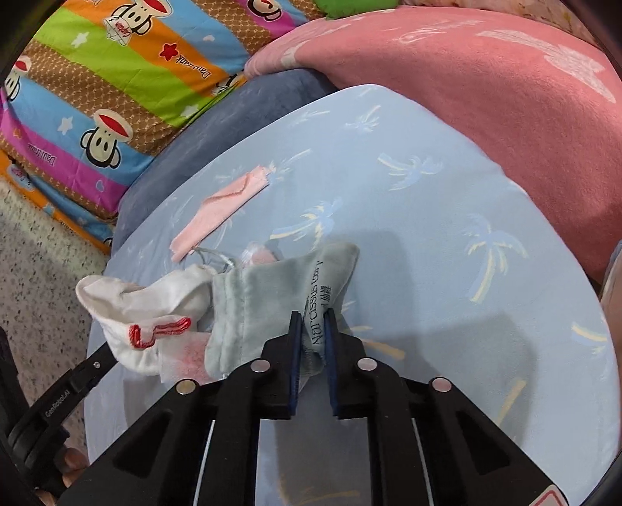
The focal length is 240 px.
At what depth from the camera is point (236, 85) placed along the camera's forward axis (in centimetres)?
68.7

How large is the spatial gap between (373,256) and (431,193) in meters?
0.058

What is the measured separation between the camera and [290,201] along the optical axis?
189mm

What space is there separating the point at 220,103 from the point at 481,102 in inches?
31.07

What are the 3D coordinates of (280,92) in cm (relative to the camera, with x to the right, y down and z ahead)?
(-7.7, -39.6, 45.9)

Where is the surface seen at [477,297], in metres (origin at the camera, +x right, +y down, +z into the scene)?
(0.080, 0.018, 0.097)

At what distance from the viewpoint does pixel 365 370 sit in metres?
0.074

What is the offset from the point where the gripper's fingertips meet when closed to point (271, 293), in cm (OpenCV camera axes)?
(-2.4, -1.9, 0.5)

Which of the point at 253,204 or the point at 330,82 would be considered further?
the point at 330,82

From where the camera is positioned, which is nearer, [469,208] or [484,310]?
[484,310]

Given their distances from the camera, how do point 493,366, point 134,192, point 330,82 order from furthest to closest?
point 134,192 → point 330,82 → point 493,366

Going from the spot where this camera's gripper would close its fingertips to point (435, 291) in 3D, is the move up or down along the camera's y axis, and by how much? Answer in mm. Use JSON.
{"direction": "up", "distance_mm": 22}

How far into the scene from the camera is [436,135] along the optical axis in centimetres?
15.8

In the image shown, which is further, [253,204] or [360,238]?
[253,204]

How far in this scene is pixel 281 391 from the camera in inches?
2.71

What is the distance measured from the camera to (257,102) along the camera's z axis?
1.523 feet

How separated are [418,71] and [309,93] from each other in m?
0.326

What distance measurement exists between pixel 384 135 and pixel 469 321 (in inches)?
6.48

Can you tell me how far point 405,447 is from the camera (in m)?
0.043

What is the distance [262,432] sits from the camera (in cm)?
10.9

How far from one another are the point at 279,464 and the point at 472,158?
23.0 cm

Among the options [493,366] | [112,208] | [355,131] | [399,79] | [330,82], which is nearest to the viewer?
[493,366]

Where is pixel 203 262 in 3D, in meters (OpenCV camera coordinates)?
(-0.099, 0.001, 0.203)

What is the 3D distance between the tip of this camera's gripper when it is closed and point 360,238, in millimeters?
60

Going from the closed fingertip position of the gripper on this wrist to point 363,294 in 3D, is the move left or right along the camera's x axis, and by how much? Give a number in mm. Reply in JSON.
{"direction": "right", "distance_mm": 26}

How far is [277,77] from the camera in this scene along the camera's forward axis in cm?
49.2

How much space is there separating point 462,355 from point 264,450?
0.115 meters
